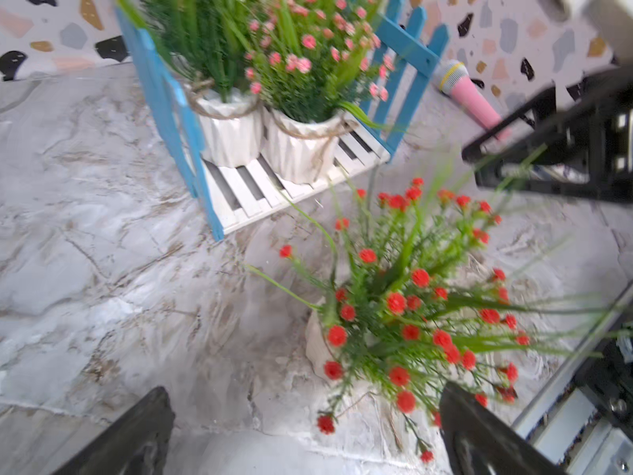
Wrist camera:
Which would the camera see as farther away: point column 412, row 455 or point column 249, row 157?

point column 249, row 157

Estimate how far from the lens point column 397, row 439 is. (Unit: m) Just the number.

0.243

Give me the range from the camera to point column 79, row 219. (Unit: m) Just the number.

0.293

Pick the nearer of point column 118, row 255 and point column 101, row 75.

point column 118, row 255

